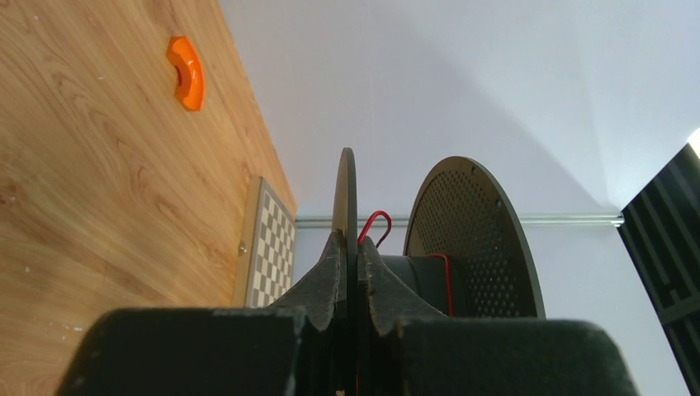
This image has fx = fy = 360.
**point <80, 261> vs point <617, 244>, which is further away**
Point <617, 244>.

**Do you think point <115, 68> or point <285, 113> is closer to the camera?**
Point <115, 68>.

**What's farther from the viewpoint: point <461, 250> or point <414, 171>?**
Point <414, 171>.

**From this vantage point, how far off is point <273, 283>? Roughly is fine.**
Approx. 734 mm.

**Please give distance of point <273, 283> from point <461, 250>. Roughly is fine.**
Approx. 613 mm.

